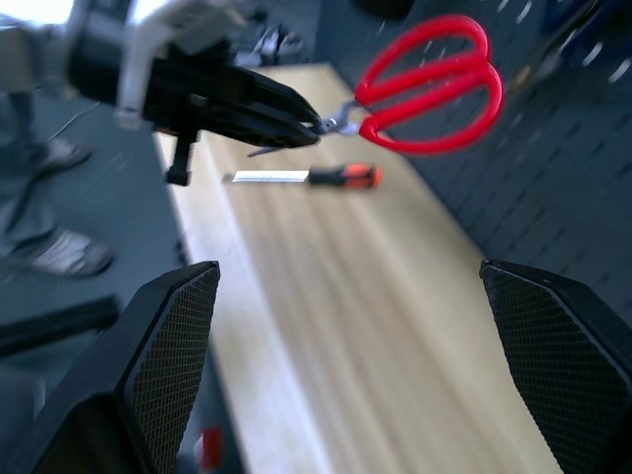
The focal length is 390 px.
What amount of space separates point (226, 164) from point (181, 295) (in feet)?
1.232

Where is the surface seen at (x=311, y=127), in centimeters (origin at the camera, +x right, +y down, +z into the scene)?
(0.0, -7.2, 25.6)

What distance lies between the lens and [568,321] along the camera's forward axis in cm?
7.0

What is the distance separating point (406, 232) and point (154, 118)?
277mm

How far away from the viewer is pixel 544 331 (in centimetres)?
7.7

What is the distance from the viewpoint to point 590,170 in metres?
0.283

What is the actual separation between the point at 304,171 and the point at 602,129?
276mm

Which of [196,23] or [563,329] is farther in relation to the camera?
[196,23]

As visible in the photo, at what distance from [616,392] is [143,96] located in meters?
0.208

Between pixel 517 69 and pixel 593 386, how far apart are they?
31.9 centimetres

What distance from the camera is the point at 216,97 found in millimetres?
204

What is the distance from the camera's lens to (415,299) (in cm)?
35.9

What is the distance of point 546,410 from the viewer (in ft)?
0.250

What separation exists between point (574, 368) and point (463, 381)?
278 millimetres

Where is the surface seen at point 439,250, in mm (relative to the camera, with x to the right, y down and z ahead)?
(132, 14, 399)

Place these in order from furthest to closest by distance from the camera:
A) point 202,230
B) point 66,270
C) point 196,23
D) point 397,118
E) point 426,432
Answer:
point 66,270 → point 202,230 → point 426,432 → point 397,118 → point 196,23

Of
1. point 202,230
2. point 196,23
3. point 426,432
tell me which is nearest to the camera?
point 196,23

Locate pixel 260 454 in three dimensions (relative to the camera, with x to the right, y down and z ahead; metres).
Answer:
(-0.035, 0.150, 0.265)

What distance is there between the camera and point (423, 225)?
16.42 inches

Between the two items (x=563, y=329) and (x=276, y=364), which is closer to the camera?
(x=563, y=329)

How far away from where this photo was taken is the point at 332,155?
1.544 feet

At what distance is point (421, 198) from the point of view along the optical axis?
0.443m

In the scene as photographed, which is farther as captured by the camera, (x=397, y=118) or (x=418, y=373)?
(x=418, y=373)
